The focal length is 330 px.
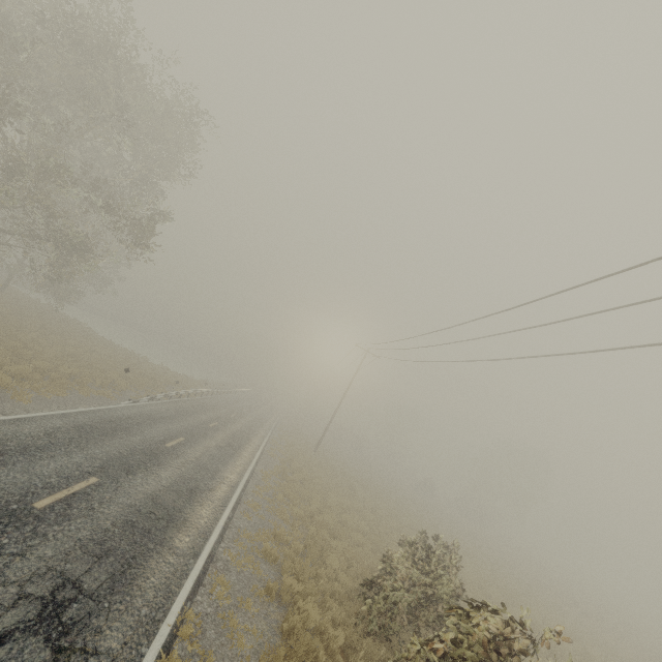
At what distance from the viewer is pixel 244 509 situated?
1290 cm

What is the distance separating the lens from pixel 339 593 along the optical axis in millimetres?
10016

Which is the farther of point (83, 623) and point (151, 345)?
point (151, 345)

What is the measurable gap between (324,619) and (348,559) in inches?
198

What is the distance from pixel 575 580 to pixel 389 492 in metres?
31.2

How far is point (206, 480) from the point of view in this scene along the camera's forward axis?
13.1 m

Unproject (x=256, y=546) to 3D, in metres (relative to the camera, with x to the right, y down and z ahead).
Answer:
(-2.40, 6.89, 10.58)

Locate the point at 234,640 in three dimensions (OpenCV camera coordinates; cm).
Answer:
(-197, 630, 673)

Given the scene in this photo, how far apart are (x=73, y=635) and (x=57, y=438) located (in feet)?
23.3

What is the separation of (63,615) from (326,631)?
5928 millimetres

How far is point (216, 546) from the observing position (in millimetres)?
9398

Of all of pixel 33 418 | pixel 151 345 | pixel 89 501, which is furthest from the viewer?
pixel 151 345

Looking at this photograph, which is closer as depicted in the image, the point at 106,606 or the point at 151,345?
the point at 106,606

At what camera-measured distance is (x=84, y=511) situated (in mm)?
7648

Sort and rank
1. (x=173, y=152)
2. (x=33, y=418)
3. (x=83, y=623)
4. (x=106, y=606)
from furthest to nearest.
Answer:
1. (x=173, y=152)
2. (x=33, y=418)
3. (x=106, y=606)
4. (x=83, y=623)

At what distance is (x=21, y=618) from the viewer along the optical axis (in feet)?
15.8

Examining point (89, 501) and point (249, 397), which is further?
point (249, 397)
